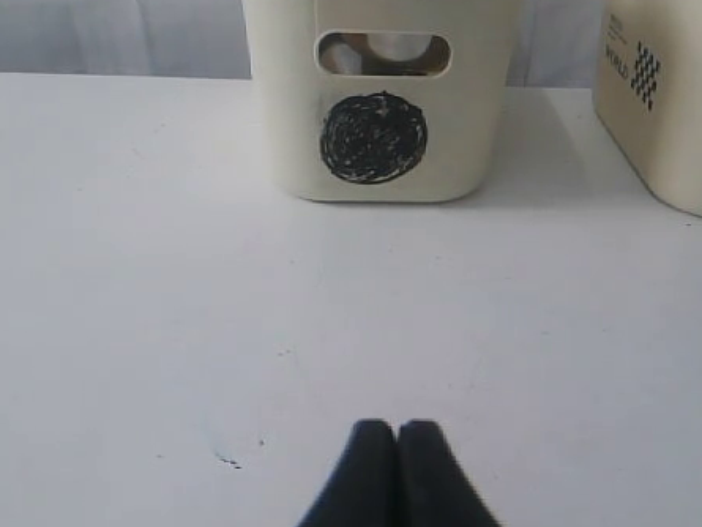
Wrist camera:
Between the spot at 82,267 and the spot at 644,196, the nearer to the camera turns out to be the spot at 82,267.
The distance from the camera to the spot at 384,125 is 0.47 m.
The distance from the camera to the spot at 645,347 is 0.40 m.
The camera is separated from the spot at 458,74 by 0.46 m.
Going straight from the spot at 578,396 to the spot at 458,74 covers 0.20 m.
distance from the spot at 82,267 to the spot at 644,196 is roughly 0.37 m
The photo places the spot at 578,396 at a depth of 0.37 m.
